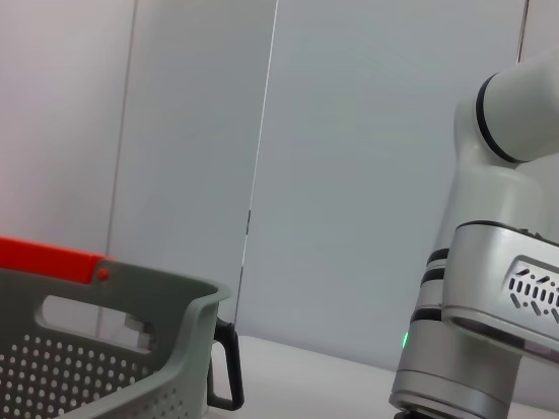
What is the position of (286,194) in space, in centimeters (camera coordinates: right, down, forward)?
(1.2, -2.6, 103.1)

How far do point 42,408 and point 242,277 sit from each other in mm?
584

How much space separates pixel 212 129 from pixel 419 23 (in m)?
0.365

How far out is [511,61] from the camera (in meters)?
0.916

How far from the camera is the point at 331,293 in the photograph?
1.004 m

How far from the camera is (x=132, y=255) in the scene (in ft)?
2.438

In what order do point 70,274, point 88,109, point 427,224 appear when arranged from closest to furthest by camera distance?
point 70,274, point 88,109, point 427,224

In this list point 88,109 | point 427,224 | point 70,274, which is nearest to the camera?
point 70,274

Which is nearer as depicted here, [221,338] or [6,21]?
[6,21]

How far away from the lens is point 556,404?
88.0 centimetres

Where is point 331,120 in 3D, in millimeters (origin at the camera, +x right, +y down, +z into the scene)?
(84, -146, 1006)

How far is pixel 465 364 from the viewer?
1.239 ft

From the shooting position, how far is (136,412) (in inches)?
12.61

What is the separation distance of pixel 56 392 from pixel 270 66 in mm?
693

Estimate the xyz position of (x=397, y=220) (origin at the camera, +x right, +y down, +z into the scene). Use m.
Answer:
(0.185, 0.018, 0.970)

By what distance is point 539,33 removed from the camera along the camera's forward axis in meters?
0.904

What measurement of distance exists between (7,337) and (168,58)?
0.397 metres

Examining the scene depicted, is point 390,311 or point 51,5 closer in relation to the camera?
point 51,5

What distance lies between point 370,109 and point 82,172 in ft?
1.649

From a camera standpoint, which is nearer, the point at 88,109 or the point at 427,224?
the point at 88,109

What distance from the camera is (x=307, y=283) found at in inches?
40.06

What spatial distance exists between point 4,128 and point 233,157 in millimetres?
443

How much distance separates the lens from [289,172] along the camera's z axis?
1.030 meters
